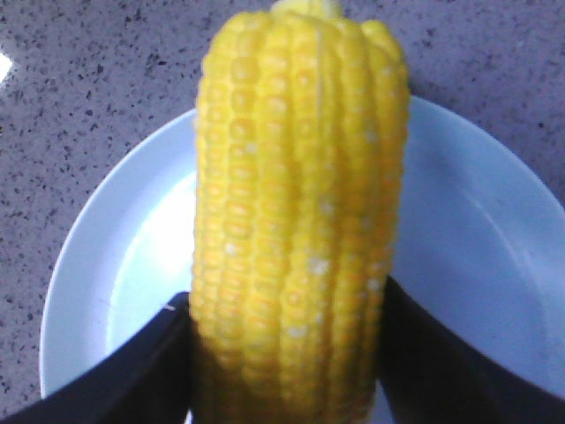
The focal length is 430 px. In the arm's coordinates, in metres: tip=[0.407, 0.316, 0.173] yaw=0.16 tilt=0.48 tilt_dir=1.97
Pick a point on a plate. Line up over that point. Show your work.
Plate: pixel (479, 258)
Spot straight below the gripper: (290, 321)
Gap right in the image ≈ 0.062 m
Gap up in the image ≈ 0.014 m
Image right, in the arm's axes = (cos(yaw), sin(yaw)) = (cos(0.16), sin(0.16)) = (0.987, 0.159)
Image up, in the arm's axes = (-sin(yaw), cos(yaw)) = (-0.159, 0.987)
Move = gap right * image right + gap up * image up = 0.062 * (0.987, 0.159) + 0.014 * (-0.159, 0.987) = (0.059, 0.024) m
Target = tip + move = (0.407, 0.316) + (0.059, 0.024) = (0.466, 0.340) m
Length of the move = sqrt(0.059^2 + 0.024^2) = 0.064 m
Lined up to begin with (within 0.02 m)? 0.064 >= 0.02, so no
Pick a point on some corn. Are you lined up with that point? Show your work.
Corn: pixel (303, 101)
Spot straight below the gripper: (290, 321)
Gap right in the image ≈ 0.008 m
Gap up in the image ≈ 0.049 m
Image right, in the arm's axes = (cos(yaw), sin(yaw)) = (cos(0.16), sin(0.16)) = (0.987, 0.159)
Image up, in the arm's axes = (-sin(yaw), cos(yaw)) = (-0.159, 0.987)
Move = gap right * image right + gap up * image up = 0.008 * (0.987, 0.159) + 0.049 * (-0.159, 0.987) = (0.000, 0.050) m
Target = tip + move = (0.407, 0.316) + (0.000, 0.050) = (0.407, 0.366) m
Length of the move = sqrt(0.000^2 + 0.050^2) = 0.050 m
Lined up (within 0.02 m)? 0.050 >= 0.02, so no
